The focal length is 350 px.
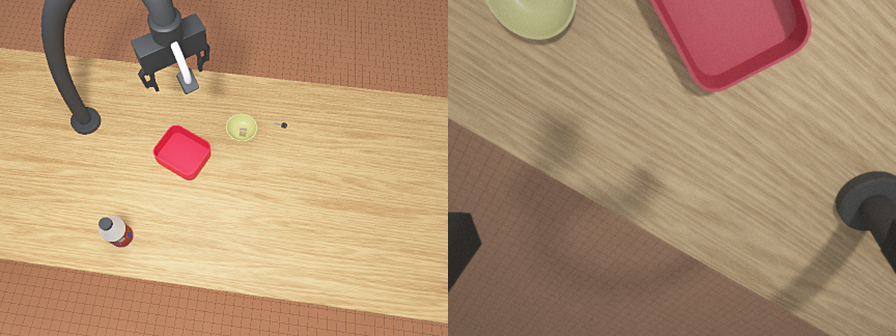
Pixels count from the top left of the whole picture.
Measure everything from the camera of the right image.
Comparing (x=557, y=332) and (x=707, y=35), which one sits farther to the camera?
(x=557, y=332)

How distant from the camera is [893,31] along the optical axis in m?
0.376

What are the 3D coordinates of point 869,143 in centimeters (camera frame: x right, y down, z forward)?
(24.9, -3.1, 44.6)

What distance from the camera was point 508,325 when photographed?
183.9cm

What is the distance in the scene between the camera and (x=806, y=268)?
1.869ft

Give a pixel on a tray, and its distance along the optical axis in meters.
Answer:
(734, 36), 0.384 meters

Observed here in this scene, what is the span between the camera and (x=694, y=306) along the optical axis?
5.511ft

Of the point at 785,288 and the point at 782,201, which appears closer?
the point at 782,201

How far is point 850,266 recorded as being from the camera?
0.562 metres

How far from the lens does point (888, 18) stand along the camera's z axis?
36.9cm

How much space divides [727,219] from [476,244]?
46.1 centimetres

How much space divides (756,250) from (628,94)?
31.3 centimetres

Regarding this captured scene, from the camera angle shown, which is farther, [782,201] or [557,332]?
[557,332]

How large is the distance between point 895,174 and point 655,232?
1.126 feet

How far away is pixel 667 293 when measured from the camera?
1.640 metres

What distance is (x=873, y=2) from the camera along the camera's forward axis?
36.2 cm

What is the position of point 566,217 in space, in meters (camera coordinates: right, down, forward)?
(-0.428, 0.202, 1.426)

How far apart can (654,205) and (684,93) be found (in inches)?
6.92
